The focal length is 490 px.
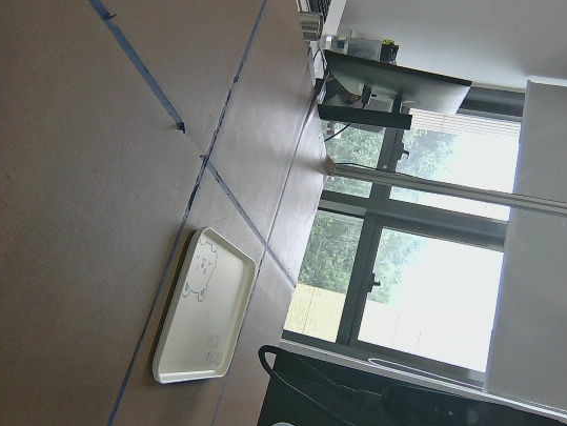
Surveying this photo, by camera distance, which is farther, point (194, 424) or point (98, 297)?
point (194, 424)

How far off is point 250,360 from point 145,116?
745 mm

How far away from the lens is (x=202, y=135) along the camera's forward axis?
0.661 metres

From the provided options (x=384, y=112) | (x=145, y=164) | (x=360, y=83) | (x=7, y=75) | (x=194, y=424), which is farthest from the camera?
(x=384, y=112)

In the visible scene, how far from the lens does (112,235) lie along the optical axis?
0.505 m

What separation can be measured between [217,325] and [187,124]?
38.9 centimetres

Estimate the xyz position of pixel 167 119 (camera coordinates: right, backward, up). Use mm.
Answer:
(-133, -567, 107)

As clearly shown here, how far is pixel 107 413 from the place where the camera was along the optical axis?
0.562 metres

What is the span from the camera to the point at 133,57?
48.2cm

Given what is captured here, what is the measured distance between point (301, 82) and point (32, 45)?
76.5 cm

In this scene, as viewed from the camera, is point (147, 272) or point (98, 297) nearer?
point (98, 297)

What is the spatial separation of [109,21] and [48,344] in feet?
0.965

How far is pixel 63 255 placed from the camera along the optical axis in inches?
17.35

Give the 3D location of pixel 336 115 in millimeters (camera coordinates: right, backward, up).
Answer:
(144, -1343, 268)

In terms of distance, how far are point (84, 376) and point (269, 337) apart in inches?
30.44

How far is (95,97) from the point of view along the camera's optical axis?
1.446 ft

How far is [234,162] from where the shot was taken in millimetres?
787

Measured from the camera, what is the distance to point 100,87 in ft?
1.458

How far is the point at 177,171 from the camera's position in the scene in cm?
61.3

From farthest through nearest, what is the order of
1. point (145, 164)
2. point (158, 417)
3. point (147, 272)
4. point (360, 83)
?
point (360, 83) → point (158, 417) → point (147, 272) → point (145, 164)

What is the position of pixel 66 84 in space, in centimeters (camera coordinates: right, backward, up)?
(-17.7, -40.4, 10.5)

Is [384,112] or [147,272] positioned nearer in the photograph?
[147,272]

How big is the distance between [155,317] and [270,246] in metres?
0.483
